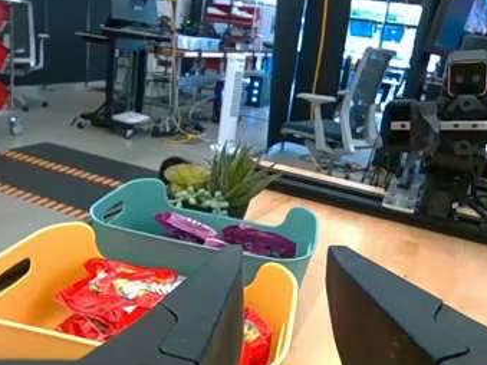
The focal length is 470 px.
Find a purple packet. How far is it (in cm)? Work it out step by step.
Pixel: (265, 243)
Endpoints: (221, 231), (295, 251)
Size in pixels = sqrt((295 - 221)^2 + (251 - 231)^2) = 77 px
Actual size ≈ 7.4 cm
Distance = focal length * actual size / size in pixels = 470 * 7.4 / 77 = 45.2 cm
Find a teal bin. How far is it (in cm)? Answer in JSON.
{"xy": [147, 253], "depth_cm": 38.4}
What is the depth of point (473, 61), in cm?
53.9
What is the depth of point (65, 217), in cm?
232.1
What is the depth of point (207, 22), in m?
4.590
